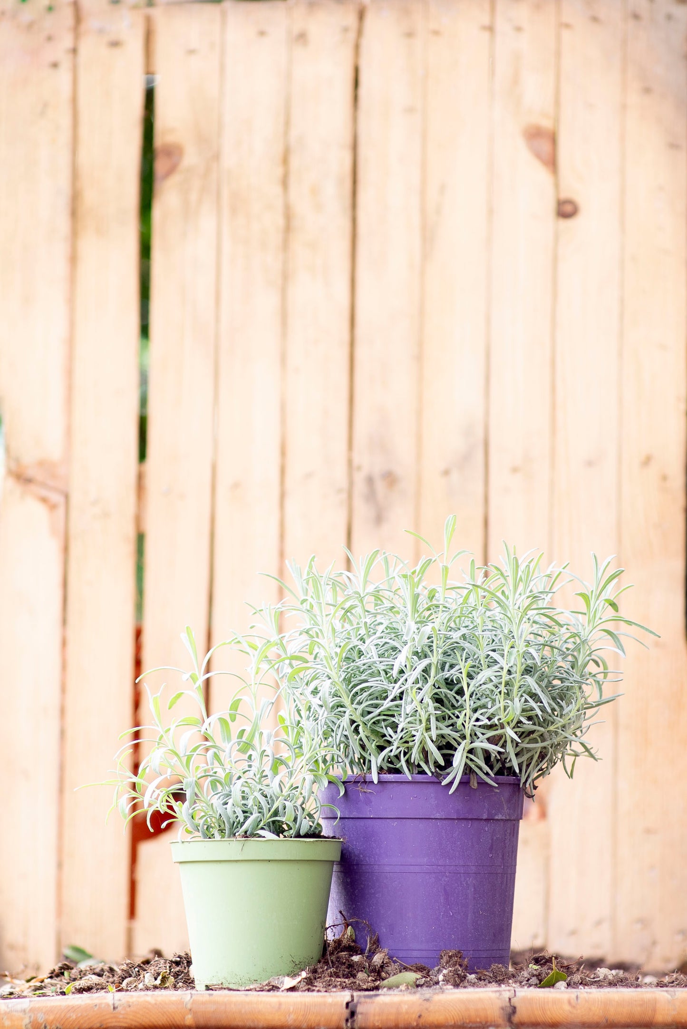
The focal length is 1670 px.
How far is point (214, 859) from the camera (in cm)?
135.5
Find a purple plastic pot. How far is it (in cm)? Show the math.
Location: (428, 863)
Edges: (325, 789), (510, 927)
Apparent size = sqrt((510 - 325)^2 + (927 - 789)^2) = 231 px
Physical size: about 19.2 cm
Distance = focal length * physical size / apparent size = 1670 * 19.2 / 231 = 138.8 cm
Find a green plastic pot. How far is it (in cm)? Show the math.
Location: (254, 907)
Edges: (192, 950), (341, 843)
Apparent size = sqrt((341 - 192)^2 + (950 - 843)^2) = 183 px
Physical size: about 14.8 cm
Distance = focal length * physical size / apparent size = 1670 * 14.8 / 183 = 135.1 cm
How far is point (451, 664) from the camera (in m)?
1.429
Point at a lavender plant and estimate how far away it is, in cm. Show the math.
Location: (449, 663)
Edges: (266, 650), (618, 675)
Apparent size = sqrt((618 - 266)^2 + (675 - 650)^2) = 353 px
Physical size: about 30.2 cm
Distance = focal length * physical size / apparent size = 1670 * 30.2 / 353 = 142.9 cm
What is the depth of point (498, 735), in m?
1.427
